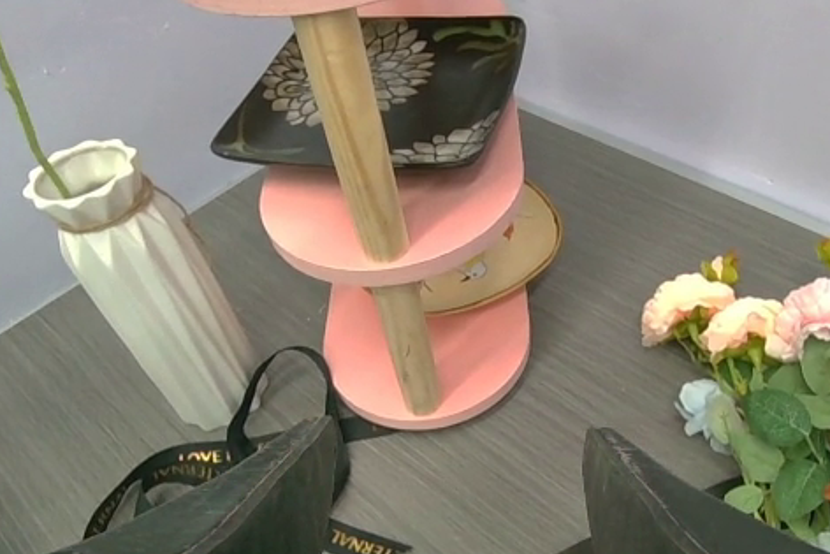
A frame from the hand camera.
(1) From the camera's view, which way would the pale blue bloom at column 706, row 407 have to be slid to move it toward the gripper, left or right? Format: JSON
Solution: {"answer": "left"}
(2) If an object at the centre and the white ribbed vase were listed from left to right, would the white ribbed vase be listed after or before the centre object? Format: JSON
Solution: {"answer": "before"}
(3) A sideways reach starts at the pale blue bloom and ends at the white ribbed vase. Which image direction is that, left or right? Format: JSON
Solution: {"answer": "left"}
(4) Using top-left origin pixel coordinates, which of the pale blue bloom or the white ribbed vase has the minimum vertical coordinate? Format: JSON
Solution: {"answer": "the white ribbed vase"}
